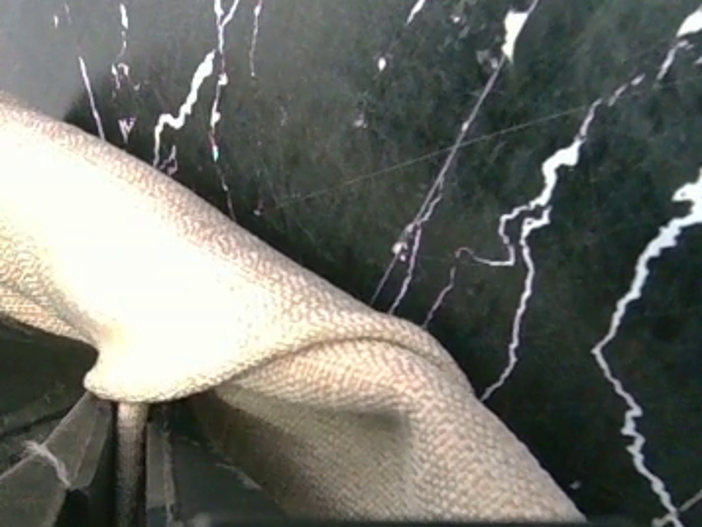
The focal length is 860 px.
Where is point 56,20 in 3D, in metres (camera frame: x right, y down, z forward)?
(-0.058, -0.048, 0.162)

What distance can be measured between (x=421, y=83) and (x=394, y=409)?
1.49 inches

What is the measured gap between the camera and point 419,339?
10.7 centimetres

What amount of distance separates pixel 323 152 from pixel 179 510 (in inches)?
2.08

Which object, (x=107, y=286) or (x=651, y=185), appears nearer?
(x=651, y=185)

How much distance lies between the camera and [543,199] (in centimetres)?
9.4

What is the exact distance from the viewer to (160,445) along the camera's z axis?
0.106 meters

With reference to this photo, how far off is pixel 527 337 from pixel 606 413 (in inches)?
0.45

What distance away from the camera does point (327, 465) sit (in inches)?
4.47

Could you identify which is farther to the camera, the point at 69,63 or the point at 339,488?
the point at 69,63

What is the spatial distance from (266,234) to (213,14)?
3.3 cm

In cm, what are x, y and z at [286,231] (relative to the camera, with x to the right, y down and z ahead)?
(-1.0, -0.5, 12.7)

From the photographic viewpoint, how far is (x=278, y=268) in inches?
4.52

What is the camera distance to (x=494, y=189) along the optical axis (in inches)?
3.86

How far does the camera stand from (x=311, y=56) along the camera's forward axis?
11.3 cm

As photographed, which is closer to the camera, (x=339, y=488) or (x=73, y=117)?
(x=339, y=488)

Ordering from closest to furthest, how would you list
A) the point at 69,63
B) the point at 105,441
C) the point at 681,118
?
1. the point at 681,118
2. the point at 105,441
3. the point at 69,63

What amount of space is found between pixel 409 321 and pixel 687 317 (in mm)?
35

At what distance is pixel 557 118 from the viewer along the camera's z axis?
90 mm

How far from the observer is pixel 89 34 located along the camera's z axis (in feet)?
0.504

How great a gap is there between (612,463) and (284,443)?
42 mm

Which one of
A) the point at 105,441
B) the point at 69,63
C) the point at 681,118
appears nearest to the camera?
the point at 681,118

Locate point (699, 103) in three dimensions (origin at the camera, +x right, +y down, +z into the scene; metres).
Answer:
(0.029, -0.014, 0.080)
